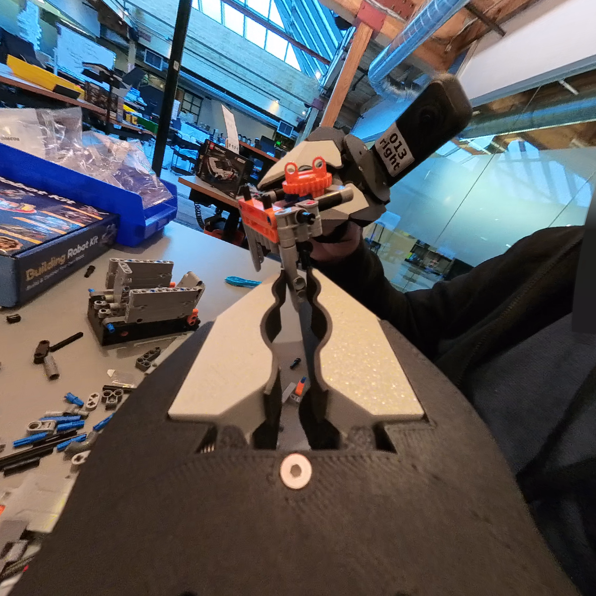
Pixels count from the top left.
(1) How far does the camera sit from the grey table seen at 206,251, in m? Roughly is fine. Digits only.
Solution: 0.60
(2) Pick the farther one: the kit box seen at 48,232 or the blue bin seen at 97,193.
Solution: blue bin
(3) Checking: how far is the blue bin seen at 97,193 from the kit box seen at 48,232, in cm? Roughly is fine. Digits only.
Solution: 15
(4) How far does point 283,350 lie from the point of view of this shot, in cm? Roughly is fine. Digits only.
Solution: 39
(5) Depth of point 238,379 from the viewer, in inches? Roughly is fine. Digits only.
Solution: 3
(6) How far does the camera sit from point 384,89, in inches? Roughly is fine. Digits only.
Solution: 150
